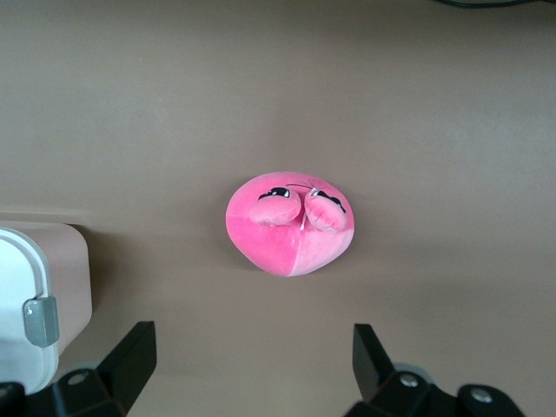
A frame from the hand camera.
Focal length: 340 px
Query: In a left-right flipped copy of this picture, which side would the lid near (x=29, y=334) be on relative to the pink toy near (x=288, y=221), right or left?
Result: right
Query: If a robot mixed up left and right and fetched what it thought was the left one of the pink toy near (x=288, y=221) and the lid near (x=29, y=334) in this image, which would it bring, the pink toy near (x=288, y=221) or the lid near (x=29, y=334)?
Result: the pink toy
